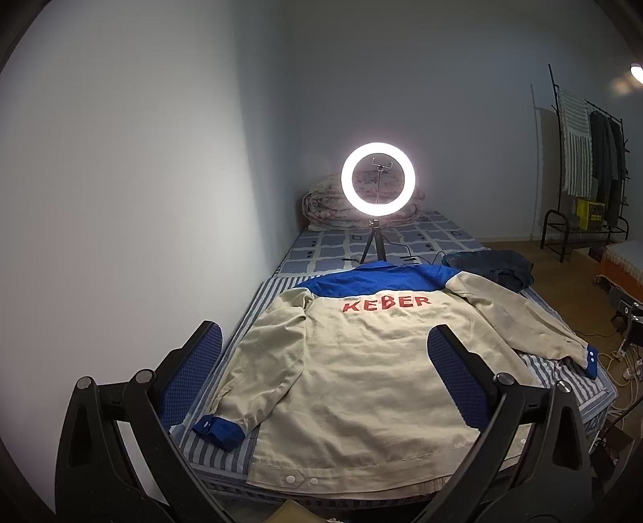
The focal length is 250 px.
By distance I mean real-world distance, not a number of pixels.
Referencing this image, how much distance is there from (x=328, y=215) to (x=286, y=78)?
953 mm

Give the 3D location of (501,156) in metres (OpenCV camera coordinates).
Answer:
(1.547, -0.847, 1.578)

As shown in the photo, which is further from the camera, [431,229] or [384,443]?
[431,229]

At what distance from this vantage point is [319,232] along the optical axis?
1437mm

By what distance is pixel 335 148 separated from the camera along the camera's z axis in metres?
1.775

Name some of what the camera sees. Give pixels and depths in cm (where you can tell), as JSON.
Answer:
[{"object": "beige jacket", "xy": [361, 362], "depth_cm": 48.1}, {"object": "rolled quilt", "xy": [321, 209], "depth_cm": 137.8}, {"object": "tripod", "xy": [377, 185], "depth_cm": 80.8}, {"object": "striped bed", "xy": [249, 318]}]

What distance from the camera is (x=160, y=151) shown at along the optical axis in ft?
1.222

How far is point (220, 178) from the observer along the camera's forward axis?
2.023 feet

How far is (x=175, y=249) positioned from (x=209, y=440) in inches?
14.51

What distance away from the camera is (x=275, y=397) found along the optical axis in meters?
0.400

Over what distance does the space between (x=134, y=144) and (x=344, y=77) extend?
5.898 ft

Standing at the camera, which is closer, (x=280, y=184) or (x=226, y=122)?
(x=226, y=122)

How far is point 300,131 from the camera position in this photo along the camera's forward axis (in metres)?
1.681

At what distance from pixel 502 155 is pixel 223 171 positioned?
7.085 feet

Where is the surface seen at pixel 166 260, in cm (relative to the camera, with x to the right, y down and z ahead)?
(-29.4, 0.9, 40.4)

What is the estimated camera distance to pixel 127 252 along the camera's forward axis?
30.6 centimetres

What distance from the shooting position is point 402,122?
163.5cm

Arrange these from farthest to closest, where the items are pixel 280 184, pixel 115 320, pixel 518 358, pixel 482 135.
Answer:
pixel 482 135, pixel 280 184, pixel 518 358, pixel 115 320
